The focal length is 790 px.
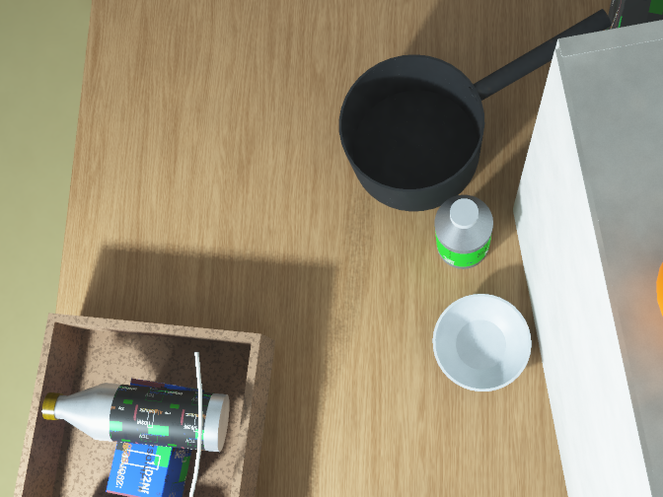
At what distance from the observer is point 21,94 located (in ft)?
6.34

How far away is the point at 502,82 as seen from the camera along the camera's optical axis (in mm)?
911

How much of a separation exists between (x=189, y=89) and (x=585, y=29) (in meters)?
0.52

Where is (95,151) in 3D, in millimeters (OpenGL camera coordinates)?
(-317, 130, -1079)

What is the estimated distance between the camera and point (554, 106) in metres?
0.59

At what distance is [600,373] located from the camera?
0.59 metres

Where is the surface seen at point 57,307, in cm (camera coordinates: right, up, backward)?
(-35.3, -7.6, -103.9)

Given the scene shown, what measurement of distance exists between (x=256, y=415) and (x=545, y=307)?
0.35 m

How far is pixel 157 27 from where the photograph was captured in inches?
43.55

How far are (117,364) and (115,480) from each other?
0.519 ft

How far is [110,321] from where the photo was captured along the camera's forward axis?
944 mm

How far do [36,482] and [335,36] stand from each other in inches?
26.36

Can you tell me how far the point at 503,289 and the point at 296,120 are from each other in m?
0.35

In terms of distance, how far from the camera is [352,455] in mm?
941

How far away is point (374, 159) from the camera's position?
39.86 inches

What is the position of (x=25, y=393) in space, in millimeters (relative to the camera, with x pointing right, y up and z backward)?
(-670, -319, -1767)

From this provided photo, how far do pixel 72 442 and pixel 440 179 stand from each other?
1.840 ft

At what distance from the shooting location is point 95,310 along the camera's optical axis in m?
1.03
